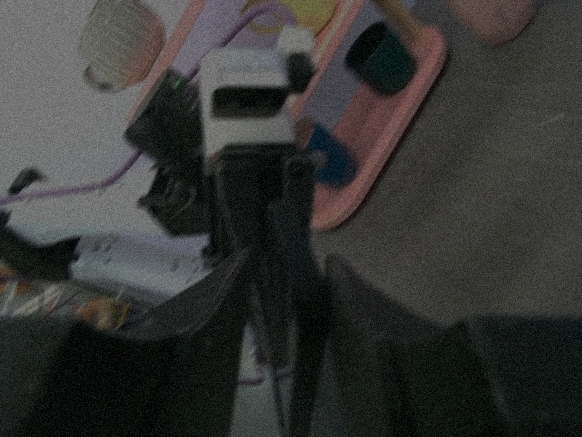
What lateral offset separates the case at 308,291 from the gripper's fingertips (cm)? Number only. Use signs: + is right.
0.9
